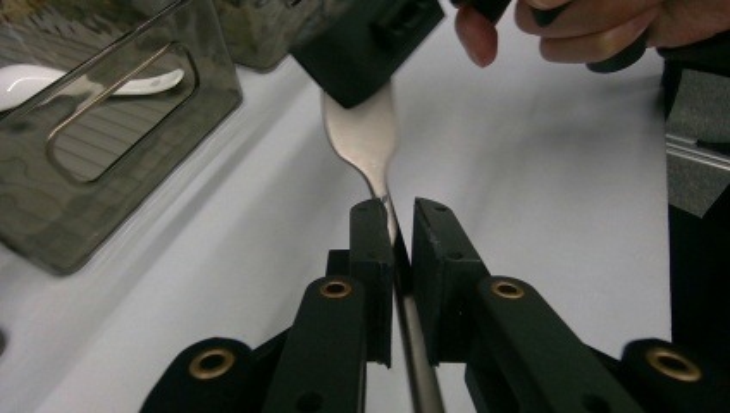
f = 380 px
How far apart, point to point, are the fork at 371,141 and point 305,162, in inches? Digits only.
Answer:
4.7
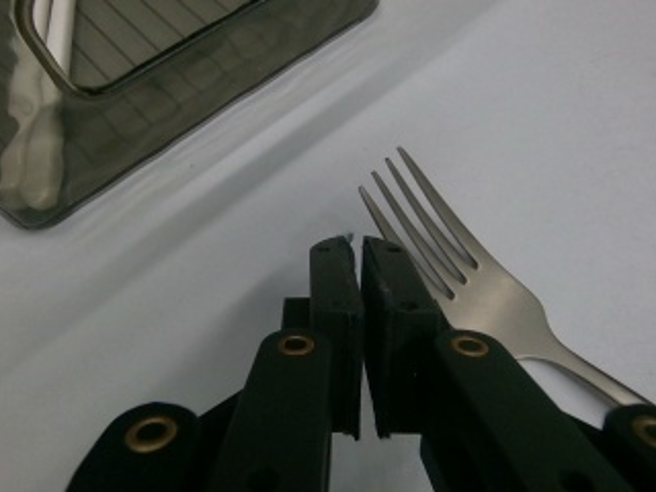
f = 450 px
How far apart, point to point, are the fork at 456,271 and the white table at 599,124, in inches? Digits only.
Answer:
3.2
